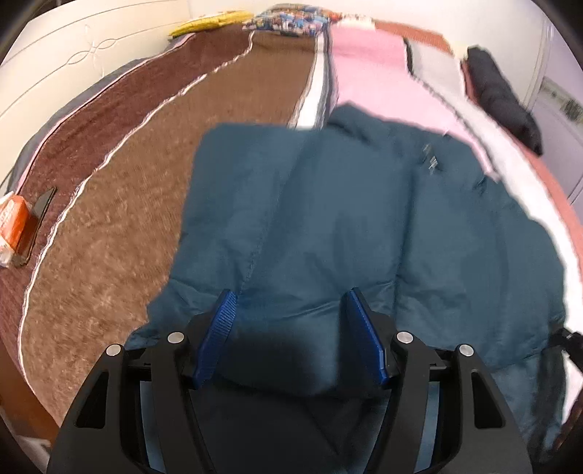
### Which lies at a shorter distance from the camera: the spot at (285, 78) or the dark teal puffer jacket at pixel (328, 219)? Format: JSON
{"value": "dark teal puffer jacket at pixel (328, 219)"}

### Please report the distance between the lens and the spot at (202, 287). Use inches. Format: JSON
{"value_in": 4.9}

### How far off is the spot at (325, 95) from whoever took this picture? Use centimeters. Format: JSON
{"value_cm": 34.7}

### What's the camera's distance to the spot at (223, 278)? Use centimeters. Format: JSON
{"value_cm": 12.6}

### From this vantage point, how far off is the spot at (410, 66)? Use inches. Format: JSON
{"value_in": 25.6}

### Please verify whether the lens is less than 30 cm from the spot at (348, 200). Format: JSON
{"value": true}

